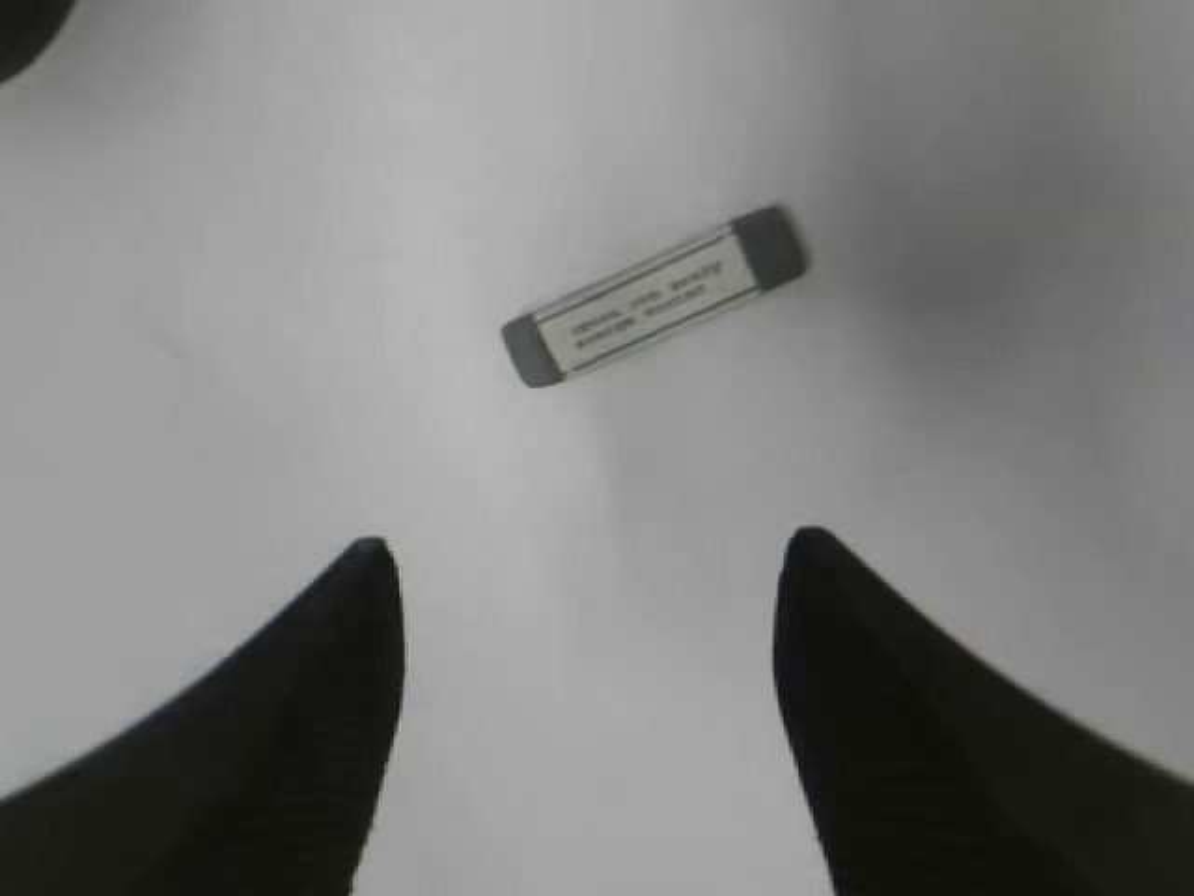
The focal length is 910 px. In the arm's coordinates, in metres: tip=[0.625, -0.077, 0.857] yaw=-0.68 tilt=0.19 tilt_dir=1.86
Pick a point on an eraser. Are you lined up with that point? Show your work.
Eraser: at (657, 297)
Spot straight below the gripper: (643, 417)
Gap right in the image: about 0.002 m
Gap up in the image: about 0.027 m
Image right, in the arm's axes = (cos(yaw), sin(yaw)) = (cos(-0.68), sin(-0.68)) = (0.778, -0.629)
Image up, in the arm's axes = (-sin(yaw), cos(yaw)) = (0.629, 0.778)
Move = gap right * image right + gap up * image up = 0.002 * (0.778, -0.629) + 0.027 * (0.629, 0.778) = (0.019, 0.020) m
Goal = tip + move = (0.625, -0.077) + (0.019, 0.020) = (0.644, -0.057) m
Distance to move = sqrt(0.019^2 + 0.020^2) = 0.028 m
Lined up (within 0.02 m)? 0.028 >= 0.02, so no
